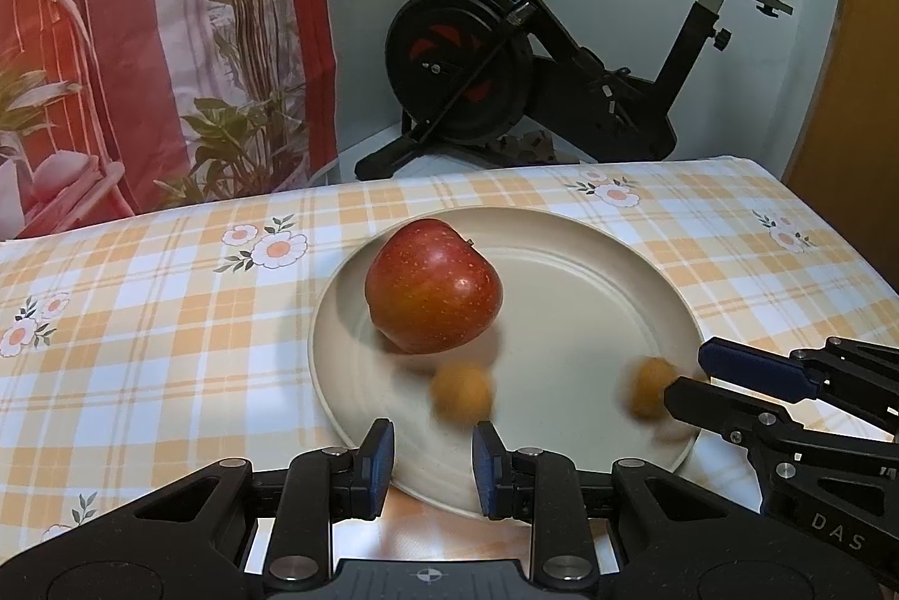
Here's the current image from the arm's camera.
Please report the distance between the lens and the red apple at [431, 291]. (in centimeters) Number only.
20.0
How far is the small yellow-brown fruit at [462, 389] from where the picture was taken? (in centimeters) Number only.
19.8
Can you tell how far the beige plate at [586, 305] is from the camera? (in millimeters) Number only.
257
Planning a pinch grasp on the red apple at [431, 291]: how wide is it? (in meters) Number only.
0.059
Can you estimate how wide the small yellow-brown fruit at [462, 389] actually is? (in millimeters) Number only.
28
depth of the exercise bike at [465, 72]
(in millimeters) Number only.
1122
